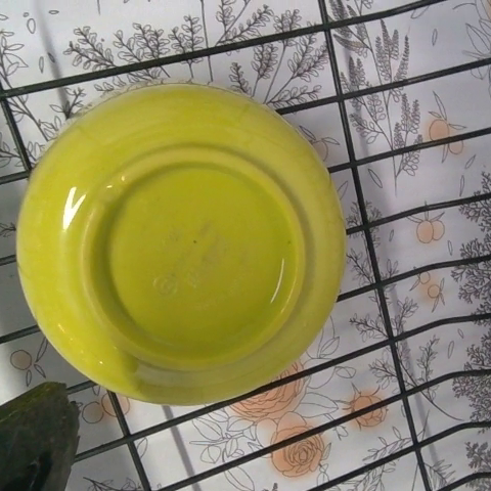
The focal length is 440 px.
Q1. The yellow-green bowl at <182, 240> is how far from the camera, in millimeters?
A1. Roughly 116 mm.

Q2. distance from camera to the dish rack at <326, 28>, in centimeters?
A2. Roughly 18.9 cm.

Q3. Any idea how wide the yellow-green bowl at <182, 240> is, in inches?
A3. Roughly 3.6 in.

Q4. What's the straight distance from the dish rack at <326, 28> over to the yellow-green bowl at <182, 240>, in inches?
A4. Roughly 5.0 in.

